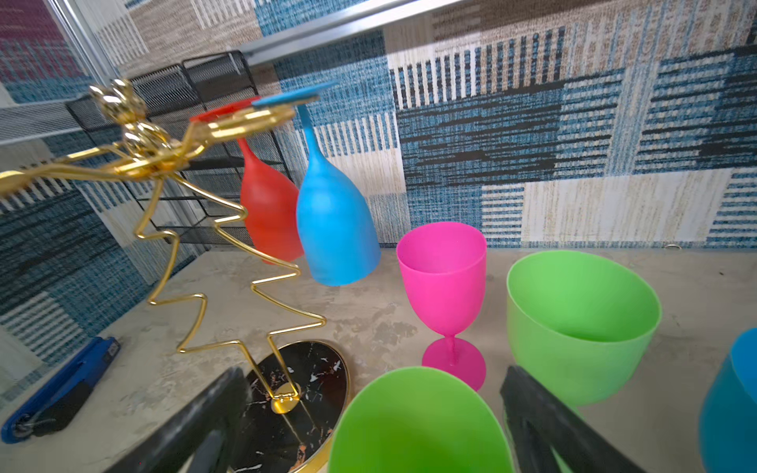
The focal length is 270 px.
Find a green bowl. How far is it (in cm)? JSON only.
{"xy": [416, 422], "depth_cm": 16.1}
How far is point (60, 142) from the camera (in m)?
0.541
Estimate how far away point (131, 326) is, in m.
0.532
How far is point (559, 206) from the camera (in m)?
0.463
